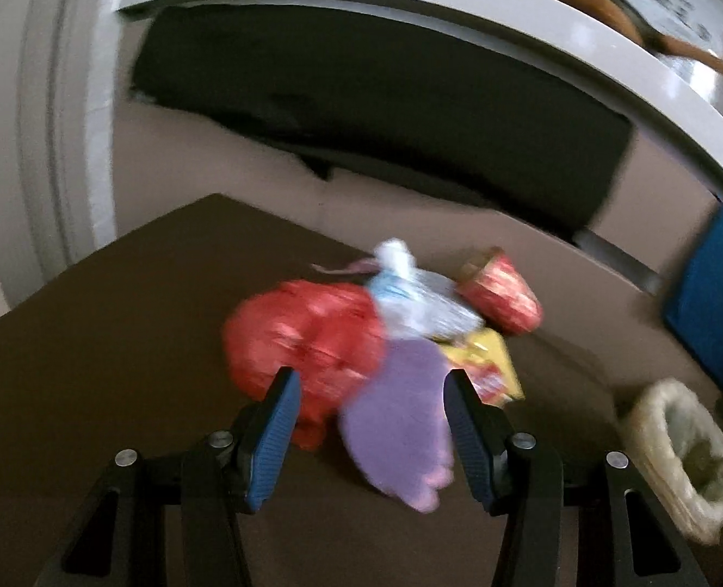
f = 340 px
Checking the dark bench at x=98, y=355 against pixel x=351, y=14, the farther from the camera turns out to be pixel x=351, y=14.
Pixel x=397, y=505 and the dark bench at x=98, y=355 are 22.8cm apart.
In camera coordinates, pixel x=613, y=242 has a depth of 29.4cm.
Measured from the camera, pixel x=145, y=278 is 26.0cm away.
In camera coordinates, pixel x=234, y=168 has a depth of 41.3cm.
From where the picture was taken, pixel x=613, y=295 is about 32.2cm away.
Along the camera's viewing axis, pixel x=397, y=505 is 17.3cm out.
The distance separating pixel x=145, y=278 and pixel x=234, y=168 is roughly 22.1cm.
